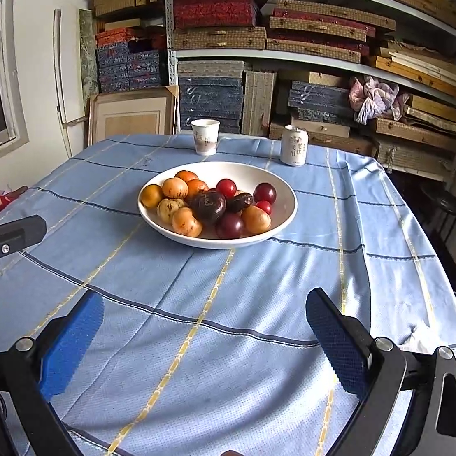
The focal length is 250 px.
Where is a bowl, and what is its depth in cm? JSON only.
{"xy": [246, 176], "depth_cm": 48.7}
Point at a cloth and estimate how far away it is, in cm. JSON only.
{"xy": [374, 98], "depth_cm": 100.5}
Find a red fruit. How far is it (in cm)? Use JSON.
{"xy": [264, 193], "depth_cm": 39.8}
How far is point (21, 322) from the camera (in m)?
0.231
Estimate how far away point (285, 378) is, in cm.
19.3
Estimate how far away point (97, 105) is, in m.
1.468
